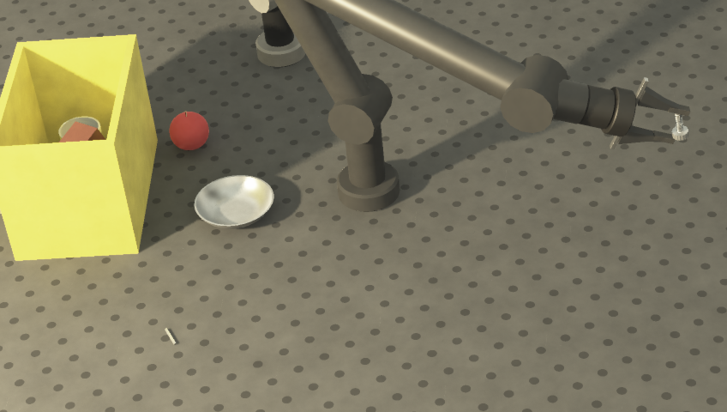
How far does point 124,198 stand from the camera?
99.63 inches

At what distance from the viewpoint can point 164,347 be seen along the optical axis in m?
2.43

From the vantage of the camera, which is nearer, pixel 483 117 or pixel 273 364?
pixel 273 364

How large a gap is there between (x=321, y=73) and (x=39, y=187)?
1.542 ft

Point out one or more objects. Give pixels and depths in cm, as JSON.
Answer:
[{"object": "bowl", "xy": [234, 201], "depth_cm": 267.8}]

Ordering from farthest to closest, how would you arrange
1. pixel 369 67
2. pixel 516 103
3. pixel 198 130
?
pixel 369 67 → pixel 198 130 → pixel 516 103

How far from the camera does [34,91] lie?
2.75 metres

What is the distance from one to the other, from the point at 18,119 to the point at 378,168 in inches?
23.23

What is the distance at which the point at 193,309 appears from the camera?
8.165 ft

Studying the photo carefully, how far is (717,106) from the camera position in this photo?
9.108ft

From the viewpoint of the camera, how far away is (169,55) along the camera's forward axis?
303.7 centimetres

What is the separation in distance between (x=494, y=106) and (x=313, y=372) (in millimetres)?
693

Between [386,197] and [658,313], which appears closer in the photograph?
[658,313]

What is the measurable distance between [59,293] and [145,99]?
0.39 metres

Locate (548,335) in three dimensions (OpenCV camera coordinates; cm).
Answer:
(27.1, 18.9, 238.2)

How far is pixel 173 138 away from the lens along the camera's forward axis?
2.77 m

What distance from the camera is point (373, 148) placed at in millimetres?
2581

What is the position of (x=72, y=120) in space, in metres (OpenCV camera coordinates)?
(-0.494, -0.145, 2.756)
